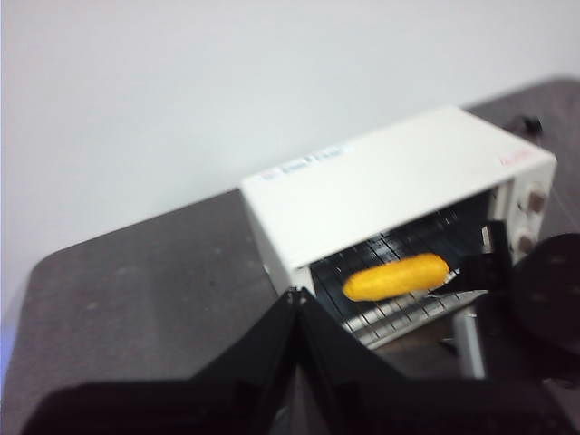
further back: the spot at (467, 236) or the spot at (93, 191): spot at (93, 191)
the spot at (290, 200) camera distance (millimeters): 524
the spot at (420, 282) observed depth (millimeters): 499
distance the spot at (467, 236) to the spot at (24, 355) (millimeters): 712
the spot at (128, 308) z-depth (millimeters): 707
the spot at (24, 355) distance from lens (millimeters): 666
depth of the spot at (99, 130) (millimeters): 770
distance from the spot at (420, 282) to the spot at (128, 308) (millimeters): 490
